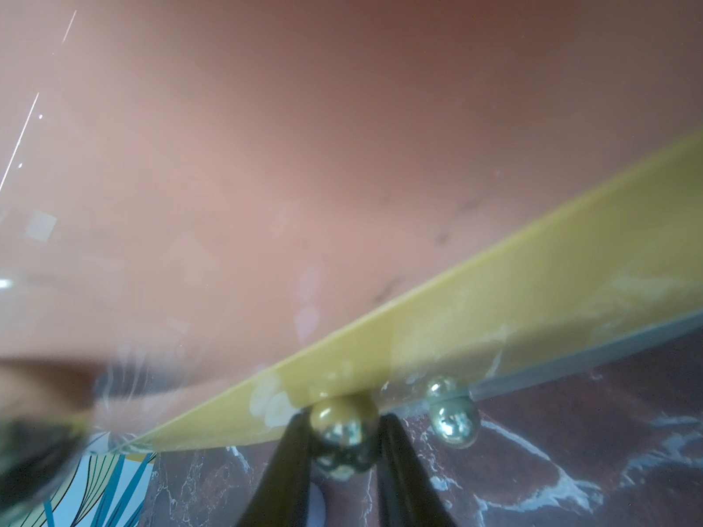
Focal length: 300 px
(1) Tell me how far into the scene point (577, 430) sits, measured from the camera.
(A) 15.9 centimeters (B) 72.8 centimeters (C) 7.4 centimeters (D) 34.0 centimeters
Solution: A
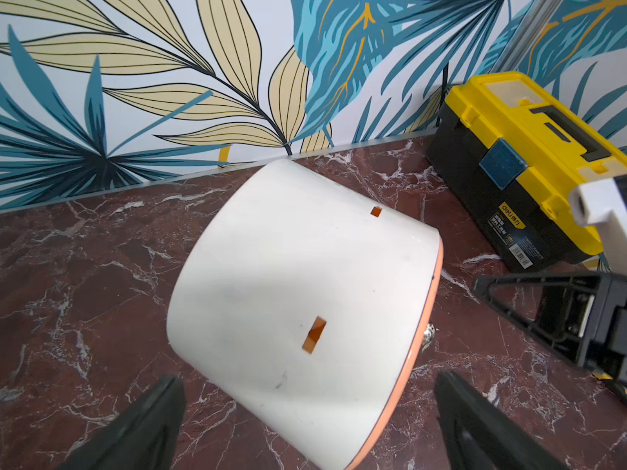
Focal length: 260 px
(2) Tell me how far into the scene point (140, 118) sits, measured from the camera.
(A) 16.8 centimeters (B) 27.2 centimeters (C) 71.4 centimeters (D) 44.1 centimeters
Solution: D
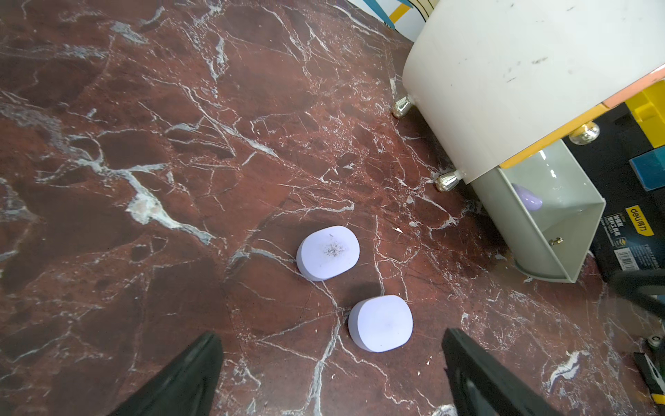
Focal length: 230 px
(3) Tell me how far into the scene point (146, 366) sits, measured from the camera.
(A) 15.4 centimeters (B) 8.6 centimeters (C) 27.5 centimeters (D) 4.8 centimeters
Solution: A
